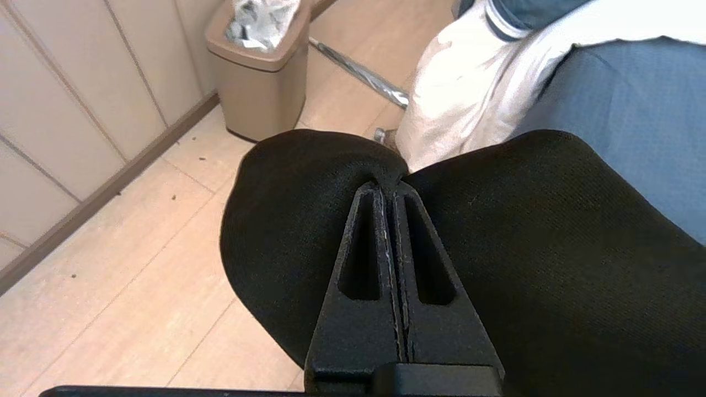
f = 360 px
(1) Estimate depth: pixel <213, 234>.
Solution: 865 millimetres.
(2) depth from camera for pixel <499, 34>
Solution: 556 millimetres.
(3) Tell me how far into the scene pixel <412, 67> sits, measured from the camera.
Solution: 1230 millimetres.
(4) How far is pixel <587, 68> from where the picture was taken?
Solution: 421 millimetres.
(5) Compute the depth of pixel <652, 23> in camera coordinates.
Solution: 421 millimetres.
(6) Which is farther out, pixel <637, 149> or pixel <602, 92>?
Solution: Pixel <602, 92>.
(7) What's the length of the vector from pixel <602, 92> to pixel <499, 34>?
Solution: 229 millimetres.
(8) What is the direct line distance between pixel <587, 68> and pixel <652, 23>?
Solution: 94 millimetres.
